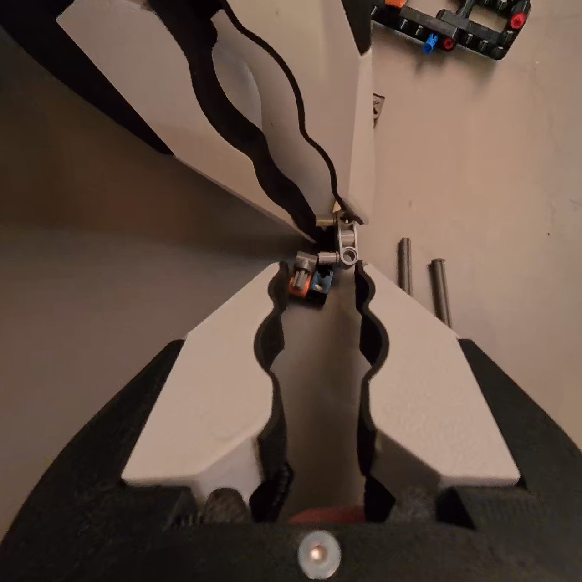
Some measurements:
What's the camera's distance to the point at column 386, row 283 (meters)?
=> The camera is 0.115 m from the point at column 386, row 283.
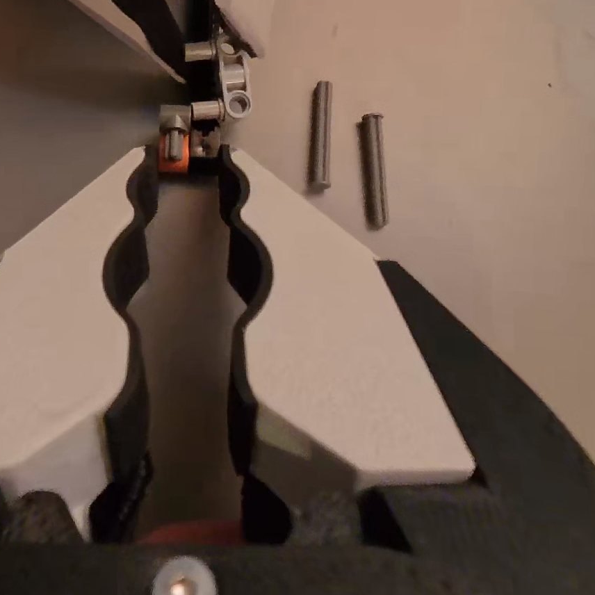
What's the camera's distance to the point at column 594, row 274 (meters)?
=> The camera is 0.171 m from the point at column 594, row 274.
